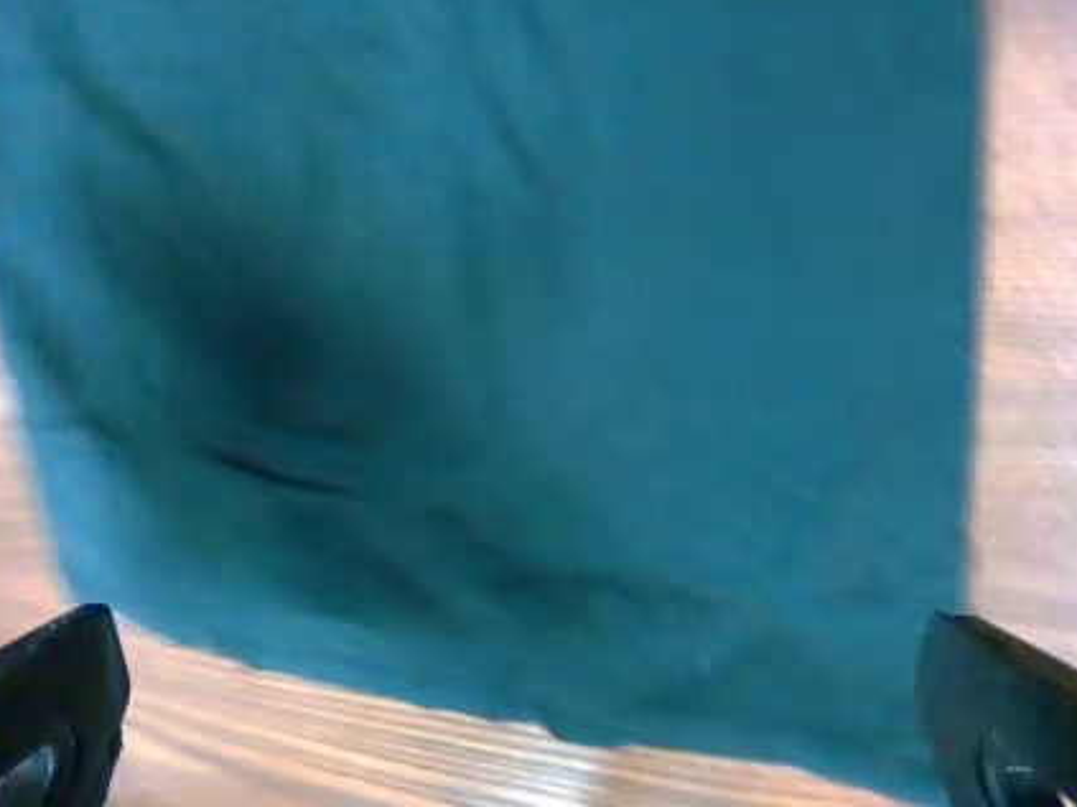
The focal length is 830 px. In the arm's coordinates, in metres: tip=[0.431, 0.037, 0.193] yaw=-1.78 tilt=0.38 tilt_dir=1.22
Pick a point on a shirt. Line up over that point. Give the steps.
Shirt: pixel (472, 273)
Going straight down, the gripper lands at: (777, 237)
Gap right in the picture ≈ -0.117 m
Gap up in the picture ≈ -0.027 m
Picture right, in the arm's axes = (cos(yaw), sin(yaw)) = (cos(-1.78), sin(-1.78)) = (-0.208, -0.978)
Picture up, in the arm's axes = (-sin(yaw), cos(yaw)) = (0.978, -0.208)
Move = gap right × picture right + gap up × picture up = -0.117 × (-0.208, -0.978) + (-0.027) × (0.978, -0.208) = (-0.002, 0.120) m
Target = tip + move = (0.431, 0.037) + (-0.002, 0.120) = (0.429, 0.157) m
Distance to move = √((-0.002)² + 0.120²) = 0.120 m
Lined up before the move (within 0.02 m)? 0.120 ≥ 0.02, so no
